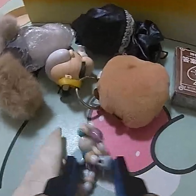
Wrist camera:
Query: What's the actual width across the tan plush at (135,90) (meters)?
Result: 0.05 m
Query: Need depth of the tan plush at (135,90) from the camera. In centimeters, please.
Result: 12 cm
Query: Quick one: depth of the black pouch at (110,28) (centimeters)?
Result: 15 cm
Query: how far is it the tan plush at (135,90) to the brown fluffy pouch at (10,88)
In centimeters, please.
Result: 9 cm
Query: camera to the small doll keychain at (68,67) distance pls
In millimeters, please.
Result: 142 mm
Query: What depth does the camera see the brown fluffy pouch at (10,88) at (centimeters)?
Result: 13 cm
